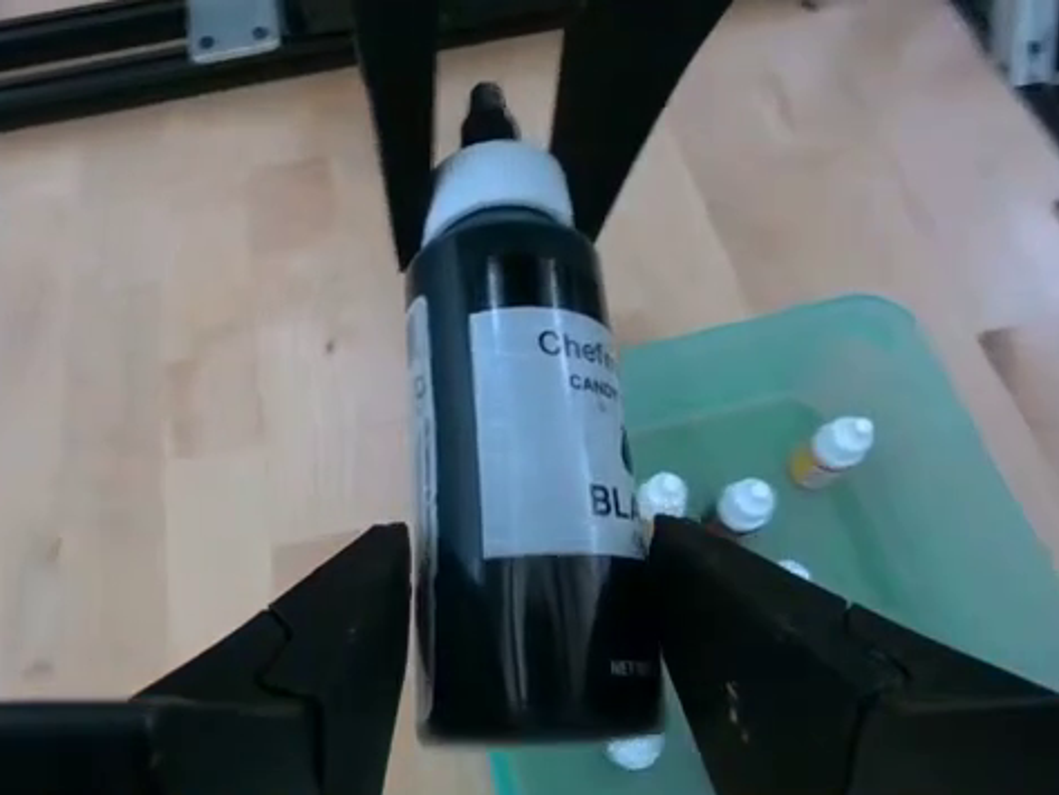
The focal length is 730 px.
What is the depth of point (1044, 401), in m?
0.31
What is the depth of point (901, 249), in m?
0.35
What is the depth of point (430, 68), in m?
0.12
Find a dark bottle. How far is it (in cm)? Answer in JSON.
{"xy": [531, 585], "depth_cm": 9.2}
